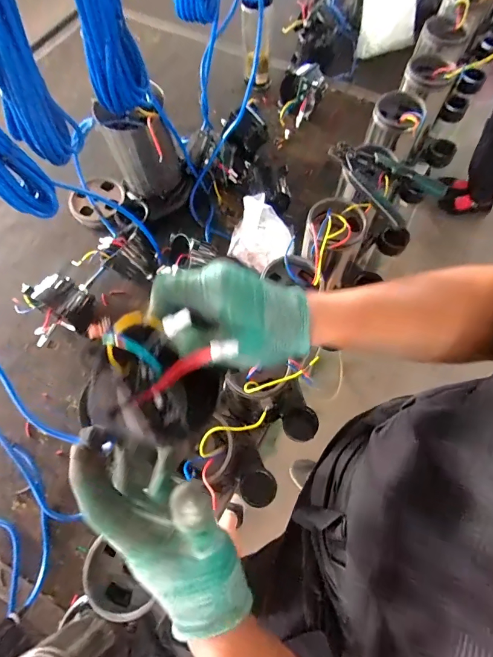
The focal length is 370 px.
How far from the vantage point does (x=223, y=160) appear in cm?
79.1

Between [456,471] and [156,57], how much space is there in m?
1.232

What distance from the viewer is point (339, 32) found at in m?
0.914

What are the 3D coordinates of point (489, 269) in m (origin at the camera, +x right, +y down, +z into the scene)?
(0.243, -0.059, 0.372)

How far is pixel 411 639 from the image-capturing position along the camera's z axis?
0.791 feet

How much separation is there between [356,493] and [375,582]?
99 millimetres

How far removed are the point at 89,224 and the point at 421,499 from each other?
2.483 ft

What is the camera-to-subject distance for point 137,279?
0.732 metres

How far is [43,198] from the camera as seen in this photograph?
45.2 centimetres

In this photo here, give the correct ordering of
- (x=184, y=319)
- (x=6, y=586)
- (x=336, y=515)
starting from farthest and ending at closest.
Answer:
(x=6, y=586) → (x=336, y=515) → (x=184, y=319)

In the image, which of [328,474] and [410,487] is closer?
[410,487]

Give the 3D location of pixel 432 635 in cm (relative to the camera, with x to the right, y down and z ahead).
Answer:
(11.3, 18.7, 22.6)

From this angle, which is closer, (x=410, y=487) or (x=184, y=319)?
(x=184, y=319)

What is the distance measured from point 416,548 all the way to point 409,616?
42mm

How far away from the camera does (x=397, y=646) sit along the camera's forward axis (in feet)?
0.825

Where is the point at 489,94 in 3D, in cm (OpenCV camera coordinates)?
(73.5, -70.7, 112.3)

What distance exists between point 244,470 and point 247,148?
25.05 inches

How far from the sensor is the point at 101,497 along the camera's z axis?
26.2cm

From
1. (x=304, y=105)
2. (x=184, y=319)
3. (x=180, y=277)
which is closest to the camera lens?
(x=184, y=319)

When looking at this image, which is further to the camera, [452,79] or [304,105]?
[304,105]

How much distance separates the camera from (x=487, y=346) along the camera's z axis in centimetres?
37.3

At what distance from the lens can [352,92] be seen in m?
0.876

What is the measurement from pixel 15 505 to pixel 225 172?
28.00 inches
